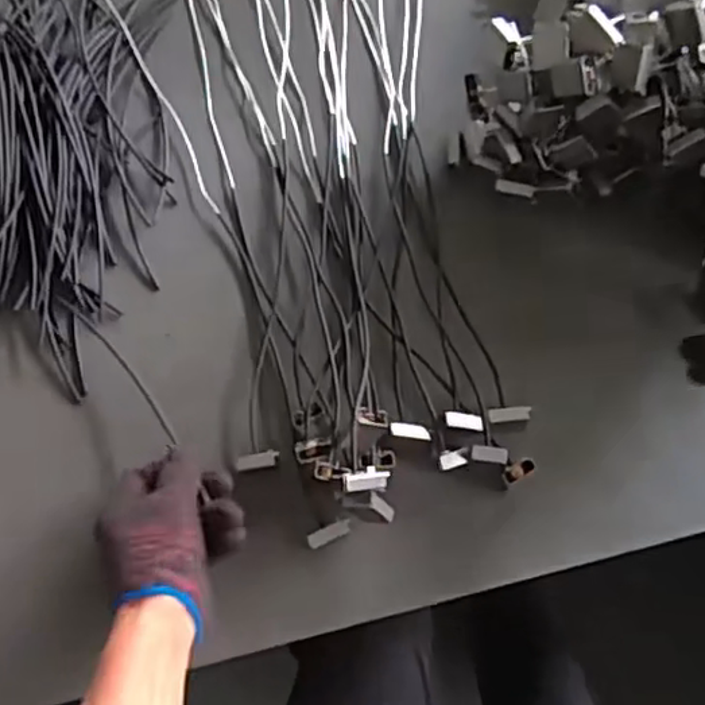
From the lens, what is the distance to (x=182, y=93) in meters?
0.767

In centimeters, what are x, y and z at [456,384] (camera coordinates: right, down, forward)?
(8.3, 2.6, 63.9)

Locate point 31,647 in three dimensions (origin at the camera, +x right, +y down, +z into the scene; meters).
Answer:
(-0.278, 0.256, 0.693)

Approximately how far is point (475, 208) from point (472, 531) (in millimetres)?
288

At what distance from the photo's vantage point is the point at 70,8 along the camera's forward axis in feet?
2.614

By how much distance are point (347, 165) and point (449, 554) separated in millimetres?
353

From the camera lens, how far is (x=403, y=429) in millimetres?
620

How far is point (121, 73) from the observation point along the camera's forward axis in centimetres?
76.7

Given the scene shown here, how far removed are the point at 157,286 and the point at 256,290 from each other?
0.089m

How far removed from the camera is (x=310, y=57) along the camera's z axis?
0.771m

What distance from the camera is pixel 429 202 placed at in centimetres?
70.9

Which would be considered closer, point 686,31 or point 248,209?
point 686,31

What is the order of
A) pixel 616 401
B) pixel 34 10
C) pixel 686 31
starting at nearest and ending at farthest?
pixel 686 31
pixel 616 401
pixel 34 10

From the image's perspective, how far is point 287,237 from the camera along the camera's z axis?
0.697m

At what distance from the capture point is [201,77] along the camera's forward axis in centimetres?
77.5

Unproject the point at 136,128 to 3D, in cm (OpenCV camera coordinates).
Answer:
(-20.3, -21.0, 74.6)

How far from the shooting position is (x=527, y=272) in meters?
0.706

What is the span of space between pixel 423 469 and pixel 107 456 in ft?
0.866

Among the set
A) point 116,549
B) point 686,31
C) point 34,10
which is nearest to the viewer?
point 116,549

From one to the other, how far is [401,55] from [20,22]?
14.81 inches

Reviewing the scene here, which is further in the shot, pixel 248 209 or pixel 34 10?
pixel 34 10

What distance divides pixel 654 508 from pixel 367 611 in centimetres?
24.1

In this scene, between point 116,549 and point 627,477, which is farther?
point 627,477
